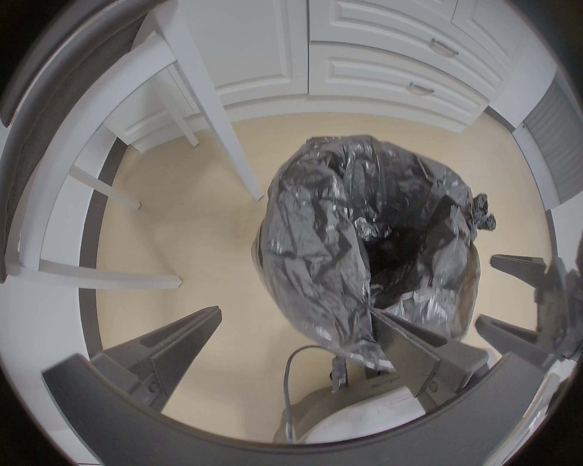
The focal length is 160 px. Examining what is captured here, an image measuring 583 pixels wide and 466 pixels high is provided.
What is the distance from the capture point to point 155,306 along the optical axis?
1.179 ft

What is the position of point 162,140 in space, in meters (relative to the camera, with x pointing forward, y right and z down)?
(0.501, -0.562, -0.407)

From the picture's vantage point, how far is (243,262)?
14.89 inches

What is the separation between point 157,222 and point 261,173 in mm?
384

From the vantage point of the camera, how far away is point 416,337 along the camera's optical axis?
0.151 ft

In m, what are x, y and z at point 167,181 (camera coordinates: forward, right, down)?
(0.462, -0.448, -0.186)

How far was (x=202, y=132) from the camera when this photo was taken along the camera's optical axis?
50.7cm

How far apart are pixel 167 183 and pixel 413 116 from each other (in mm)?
995

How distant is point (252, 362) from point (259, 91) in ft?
2.55

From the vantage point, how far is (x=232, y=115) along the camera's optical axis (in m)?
0.47

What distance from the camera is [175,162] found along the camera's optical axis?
48.2 centimetres

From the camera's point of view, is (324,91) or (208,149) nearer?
(324,91)

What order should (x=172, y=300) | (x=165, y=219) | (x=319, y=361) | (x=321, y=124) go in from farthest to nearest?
(x=321, y=124)
(x=165, y=219)
(x=172, y=300)
(x=319, y=361)

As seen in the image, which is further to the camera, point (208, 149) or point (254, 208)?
point (208, 149)

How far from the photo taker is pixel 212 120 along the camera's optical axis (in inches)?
6.59

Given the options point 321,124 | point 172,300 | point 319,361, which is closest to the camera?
point 319,361

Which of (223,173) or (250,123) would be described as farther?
(250,123)

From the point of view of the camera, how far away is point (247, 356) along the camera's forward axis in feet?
1.05

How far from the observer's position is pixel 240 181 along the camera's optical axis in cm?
43.6

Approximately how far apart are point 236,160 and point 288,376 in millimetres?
494

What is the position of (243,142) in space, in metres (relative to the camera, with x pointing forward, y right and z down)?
(0.475, -0.161, -0.307)

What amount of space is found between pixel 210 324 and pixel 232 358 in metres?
0.37

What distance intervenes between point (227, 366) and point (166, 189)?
590 mm
